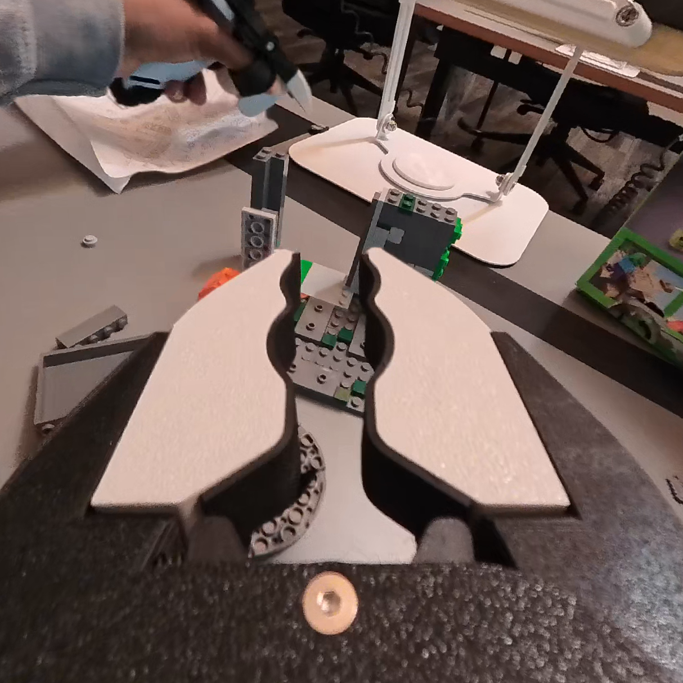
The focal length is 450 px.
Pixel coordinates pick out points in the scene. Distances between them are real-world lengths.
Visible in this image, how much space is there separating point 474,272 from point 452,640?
314 mm

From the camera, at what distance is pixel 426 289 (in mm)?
108

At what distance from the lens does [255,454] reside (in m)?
0.07

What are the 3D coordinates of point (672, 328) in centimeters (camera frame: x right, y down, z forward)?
(21.6, -1.2, 30.3)

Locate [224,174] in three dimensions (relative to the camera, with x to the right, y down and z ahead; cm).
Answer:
(-9.7, -14.0, 35.4)

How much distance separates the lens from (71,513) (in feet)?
0.21

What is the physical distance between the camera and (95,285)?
25.0 centimetres

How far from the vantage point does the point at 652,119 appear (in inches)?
50.41

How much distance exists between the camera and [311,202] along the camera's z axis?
0.36 metres

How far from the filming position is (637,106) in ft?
4.31

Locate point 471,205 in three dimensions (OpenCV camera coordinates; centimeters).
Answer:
(11.8, -12.8, 40.3)

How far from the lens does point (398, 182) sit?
0.39 metres

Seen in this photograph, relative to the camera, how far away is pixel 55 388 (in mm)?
202
